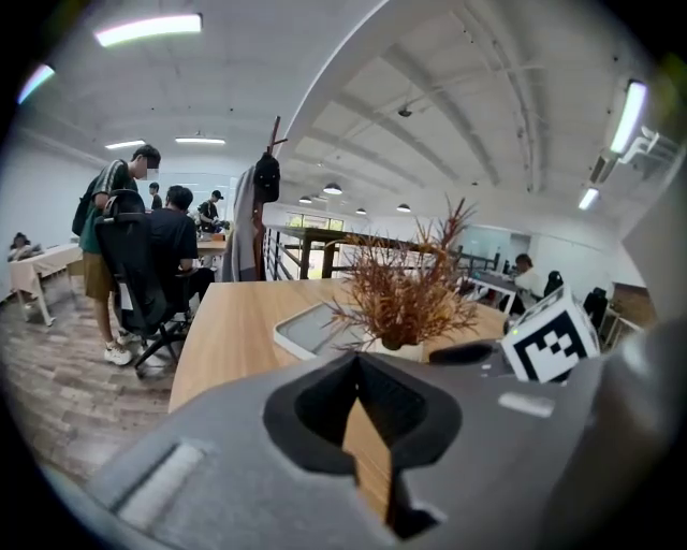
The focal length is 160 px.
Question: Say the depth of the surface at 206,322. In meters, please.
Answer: 0.329

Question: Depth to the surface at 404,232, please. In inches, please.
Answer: 238.5

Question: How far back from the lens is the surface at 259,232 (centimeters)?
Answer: 91.2

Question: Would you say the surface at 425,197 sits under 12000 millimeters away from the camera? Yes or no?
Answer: yes

